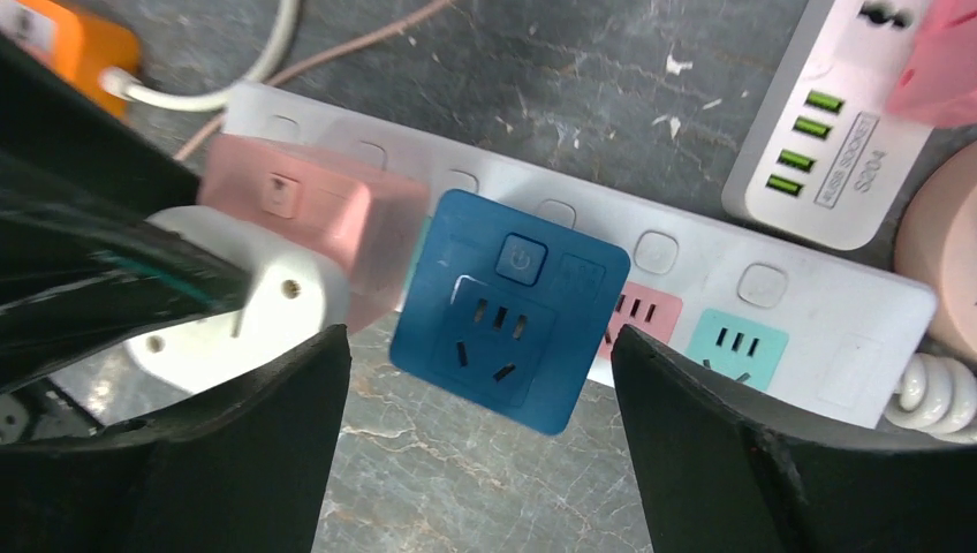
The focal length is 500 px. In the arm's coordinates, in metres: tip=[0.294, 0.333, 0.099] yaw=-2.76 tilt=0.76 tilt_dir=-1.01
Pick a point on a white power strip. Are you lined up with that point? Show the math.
White power strip: at (828, 152)
Spot straight below the gripper: (481, 333)
Offset right in the image ≈ 0.119 m
Offset up in the image ≈ 0.057 m
Image right, in the arm's axes = (cos(yaw), sin(yaw)) = (cos(-2.76), sin(-2.76)) = (-0.928, -0.372)
Image up, in the arm's axes = (-sin(yaw), cos(yaw)) = (0.372, -0.928)
Move = offset right · image right + offset up · image up = 0.119 · (-0.928, -0.372) + 0.057 · (0.372, -0.928) = (-0.089, -0.097) m
New position = tip + move = (0.294, 0.333) + (-0.089, -0.097) = (0.205, 0.236) m
Length of the move = √((-0.089)² + (-0.097)²) = 0.132 m
Lined up (within 0.02 m)? 0.132 ≥ 0.02, so no
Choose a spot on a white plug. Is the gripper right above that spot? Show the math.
White plug: at (202, 351)
Spot straight below the gripper: (481, 333)
Offset right in the image ≈ -0.086 m
Offset up in the image ≈ -0.008 m
Image right, in the arm's axes = (cos(yaw), sin(yaw)) = (cos(-2.76), sin(-2.76)) = (-0.928, -0.372)
Image up, in the arm's axes = (-sin(yaw), cos(yaw)) = (0.372, -0.928)
Move = offset right · image right + offset up · image up = -0.086 · (-0.928, -0.372) + (-0.008) · (0.372, -0.928) = (0.077, 0.039) m
New position = tip + move = (0.294, 0.333) + (0.077, 0.039) = (0.371, 0.372) m
Length of the move = √(0.077² + 0.039²) = 0.086 m
Lined up (within 0.02 m)? 0.086 ≥ 0.02, so no
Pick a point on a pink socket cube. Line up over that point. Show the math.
Pink socket cube: at (340, 206)
Spot straight below the gripper: (481, 333)
Offset right in the image ≈ -0.045 m
Offset up in the image ≈ 0.038 m
Image right, in the arm's axes = (cos(yaw), sin(yaw)) = (cos(-2.76), sin(-2.76)) = (-0.928, -0.372)
Image up, in the arm's axes = (-sin(yaw), cos(yaw)) = (0.372, -0.928)
Move = offset right · image right + offset up · image up = -0.045 · (-0.928, -0.372) + 0.038 · (0.372, -0.928) = (0.056, -0.019) m
New position = tip + move = (0.294, 0.333) + (0.056, -0.019) = (0.350, 0.314) m
Length of the move = √(0.056² + (-0.019)²) = 0.059 m
Lined up before the move (within 0.02 m)? 0.059 ≥ 0.02, so no
